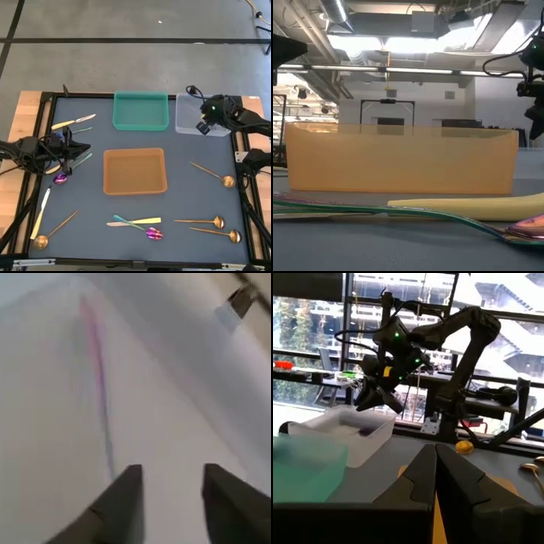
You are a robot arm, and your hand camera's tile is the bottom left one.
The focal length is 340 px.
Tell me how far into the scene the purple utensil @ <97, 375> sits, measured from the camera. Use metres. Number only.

0.215

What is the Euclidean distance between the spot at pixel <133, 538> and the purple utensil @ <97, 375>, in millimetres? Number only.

153

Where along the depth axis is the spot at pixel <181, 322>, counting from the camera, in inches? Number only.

8.9

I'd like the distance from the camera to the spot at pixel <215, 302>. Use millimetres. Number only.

220

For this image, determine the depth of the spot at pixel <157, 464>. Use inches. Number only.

8.4

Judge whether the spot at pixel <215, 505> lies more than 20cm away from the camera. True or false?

False

